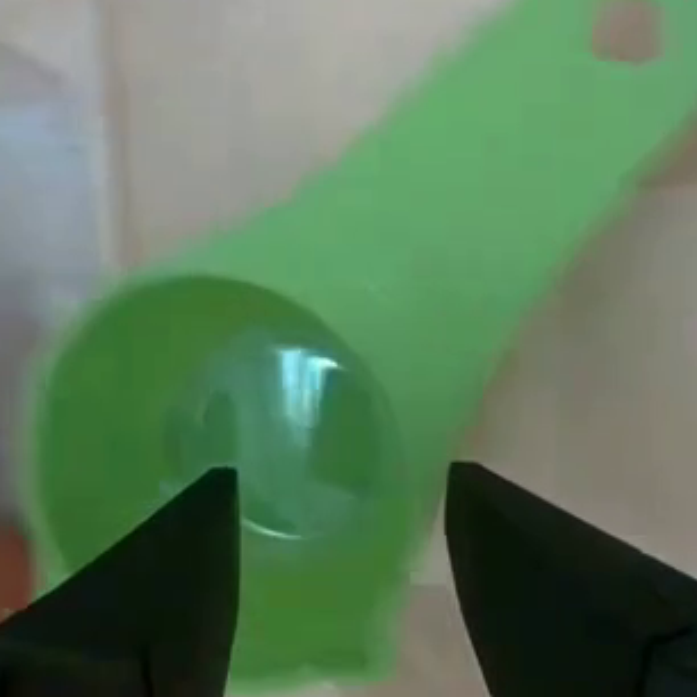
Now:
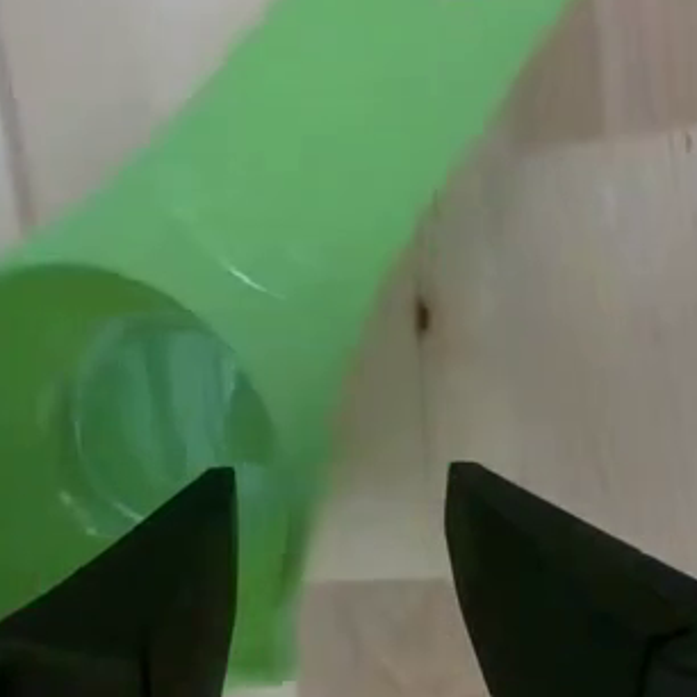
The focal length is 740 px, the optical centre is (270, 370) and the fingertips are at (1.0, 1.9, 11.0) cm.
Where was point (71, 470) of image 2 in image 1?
[178, 466]
